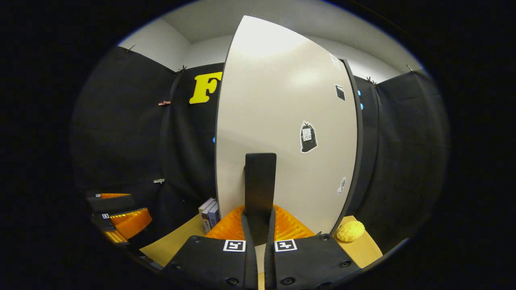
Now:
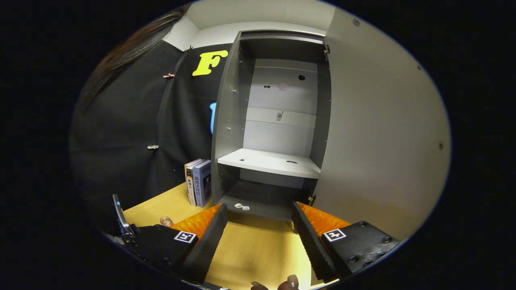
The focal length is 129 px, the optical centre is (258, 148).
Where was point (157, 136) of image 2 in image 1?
[162, 169]
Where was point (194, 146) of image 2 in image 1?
[200, 179]
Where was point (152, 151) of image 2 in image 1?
[159, 185]
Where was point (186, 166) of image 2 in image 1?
[200, 209]
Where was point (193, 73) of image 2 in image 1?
[190, 100]
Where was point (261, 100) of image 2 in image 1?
hidden
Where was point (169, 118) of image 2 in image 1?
[171, 150]
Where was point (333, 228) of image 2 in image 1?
on the gripper
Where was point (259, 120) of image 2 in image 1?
hidden
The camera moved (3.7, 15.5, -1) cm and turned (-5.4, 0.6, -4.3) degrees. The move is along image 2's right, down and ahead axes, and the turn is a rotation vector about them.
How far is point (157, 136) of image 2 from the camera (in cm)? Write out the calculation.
In image 1: (162, 169)
Lens distortion: too large to triangulate
Depth ≈ 75.6 cm
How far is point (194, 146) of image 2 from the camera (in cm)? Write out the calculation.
In image 1: (200, 179)
Lens distortion: too large to triangulate
Depth ≈ 80.6 cm
